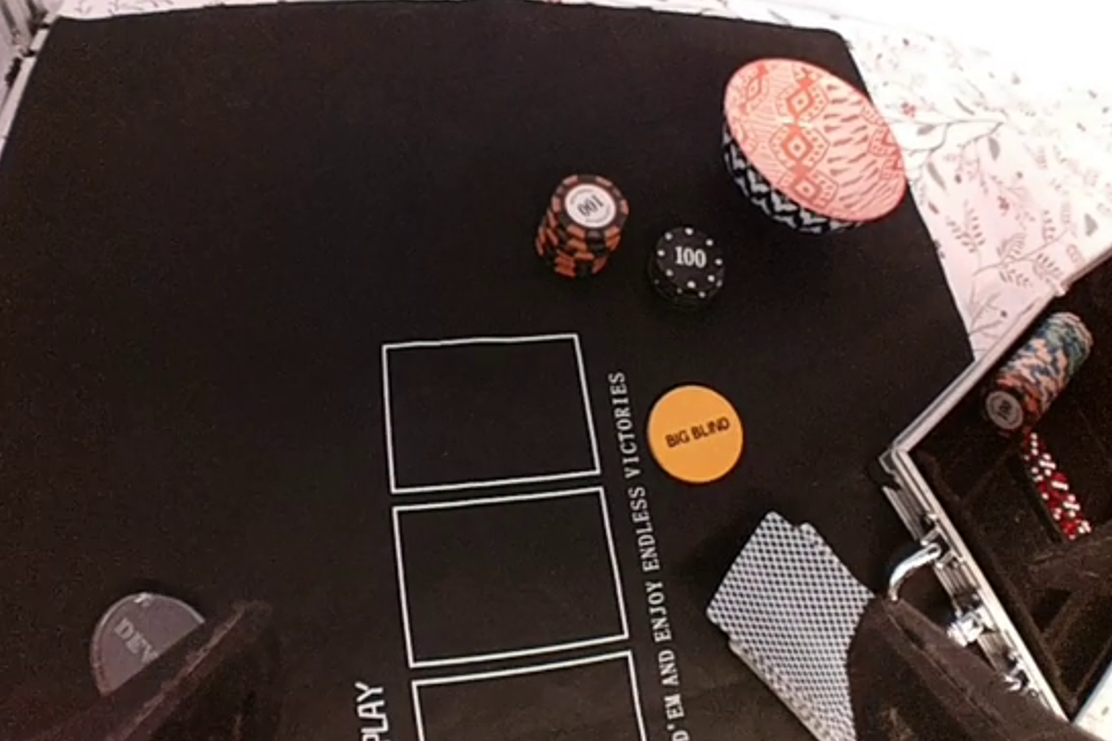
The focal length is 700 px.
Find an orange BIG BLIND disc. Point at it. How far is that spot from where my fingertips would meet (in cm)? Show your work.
Where the fingertips would meet: pixel (567, 648), depth ≈ 9.4 cm
Orange BIG BLIND disc: pixel (696, 431), depth ≈ 33.0 cm
Forward = object depth - fingertip depth = 33.0 - 9.4 = 23.6 cm
Right of the fingertips ≈ 6.3 cm
Down from the fingertips ≈ 1.4 cm
Straight-line distance = sqrt(forward^2 + right^2 + down^2) = sqrt(23.6^2 + 6.3^2 + 1.4^2) = 24.5 cm
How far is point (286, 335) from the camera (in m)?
0.314
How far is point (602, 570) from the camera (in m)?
0.294
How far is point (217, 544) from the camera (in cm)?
26.4
